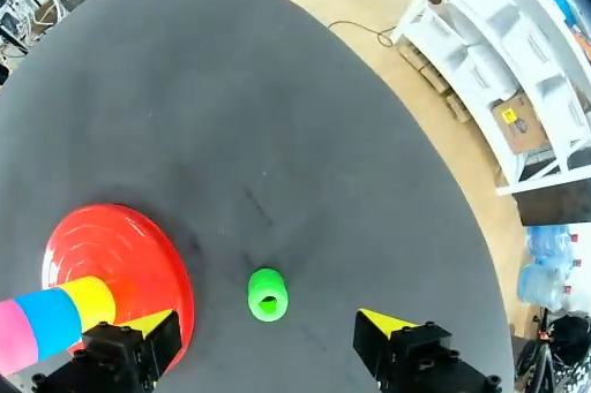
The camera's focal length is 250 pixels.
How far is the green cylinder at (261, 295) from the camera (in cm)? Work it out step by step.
Actual size ≈ 2.3 cm
Edge pixels: (248, 295), (286, 295)
Size in pixels = 286 − 248 = 38 px
Distance from the camera = focal length × actual size ÷ size in pixels = 250 × 2.3 ÷ 38 = 15.1 cm
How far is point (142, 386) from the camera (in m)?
0.062
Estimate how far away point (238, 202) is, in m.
0.192
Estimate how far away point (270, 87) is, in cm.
19.5
